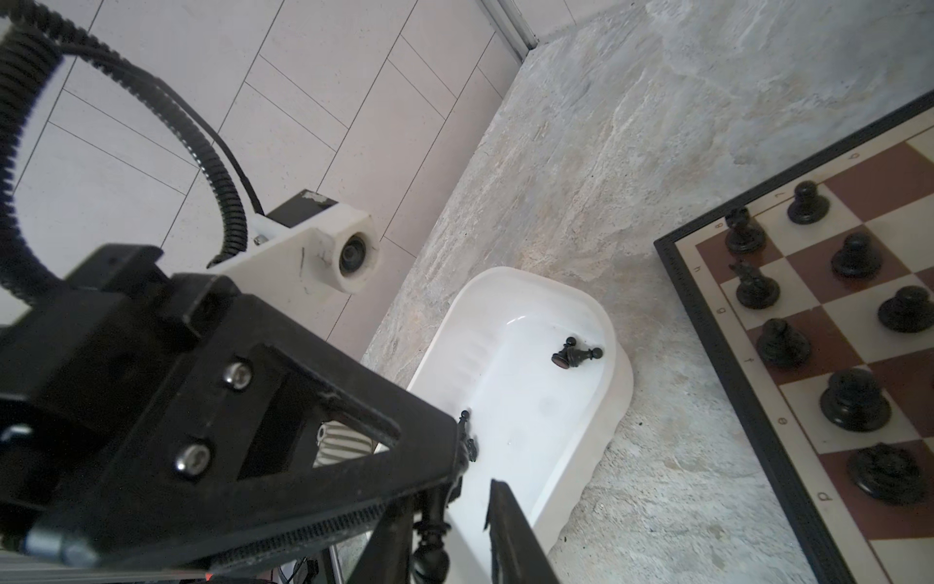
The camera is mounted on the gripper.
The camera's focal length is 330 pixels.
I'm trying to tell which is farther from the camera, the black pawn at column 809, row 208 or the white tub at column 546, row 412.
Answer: the white tub
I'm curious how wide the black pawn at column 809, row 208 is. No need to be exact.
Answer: around 2 cm
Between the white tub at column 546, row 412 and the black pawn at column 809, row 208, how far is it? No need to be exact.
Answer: around 20 cm
